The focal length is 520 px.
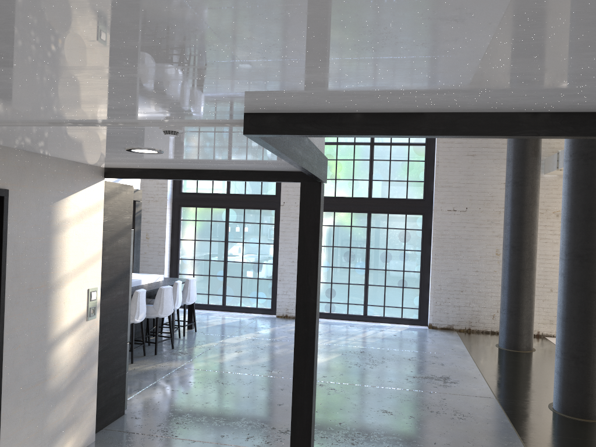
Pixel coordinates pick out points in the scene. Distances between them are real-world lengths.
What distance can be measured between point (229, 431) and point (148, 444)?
28.0 inches

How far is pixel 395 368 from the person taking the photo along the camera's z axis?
6.99 metres

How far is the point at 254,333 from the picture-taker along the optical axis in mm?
8843

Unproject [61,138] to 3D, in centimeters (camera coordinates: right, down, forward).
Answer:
(-129, -51, 282)

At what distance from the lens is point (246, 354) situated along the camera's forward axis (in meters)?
7.39

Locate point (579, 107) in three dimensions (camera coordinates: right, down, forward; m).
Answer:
(0.93, -0.41, 1.70)

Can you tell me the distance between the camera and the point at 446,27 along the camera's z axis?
108 cm

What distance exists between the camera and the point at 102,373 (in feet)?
14.8

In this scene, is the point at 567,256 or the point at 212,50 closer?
the point at 212,50

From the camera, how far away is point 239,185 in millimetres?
11011

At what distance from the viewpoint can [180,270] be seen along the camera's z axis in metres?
11.3

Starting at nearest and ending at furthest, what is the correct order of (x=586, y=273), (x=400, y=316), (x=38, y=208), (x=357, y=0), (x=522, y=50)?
(x=357, y=0)
(x=522, y=50)
(x=38, y=208)
(x=586, y=273)
(x=400, y=316)

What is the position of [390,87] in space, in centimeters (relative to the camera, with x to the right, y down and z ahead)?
(28, -43, 155)

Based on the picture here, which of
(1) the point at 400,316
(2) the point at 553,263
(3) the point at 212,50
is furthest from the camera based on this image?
(1) the point at 400,316

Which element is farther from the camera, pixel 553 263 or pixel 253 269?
pixel 253 269

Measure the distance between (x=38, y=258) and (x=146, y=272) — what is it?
7694 mm

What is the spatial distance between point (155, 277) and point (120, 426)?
13.0 ft

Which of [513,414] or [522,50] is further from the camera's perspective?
[513,414]

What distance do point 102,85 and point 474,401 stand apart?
5367 millimetres

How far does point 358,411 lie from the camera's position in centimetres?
527

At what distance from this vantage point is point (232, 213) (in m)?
11.0

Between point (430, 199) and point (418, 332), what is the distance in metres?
2.61

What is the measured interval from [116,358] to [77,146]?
239cm
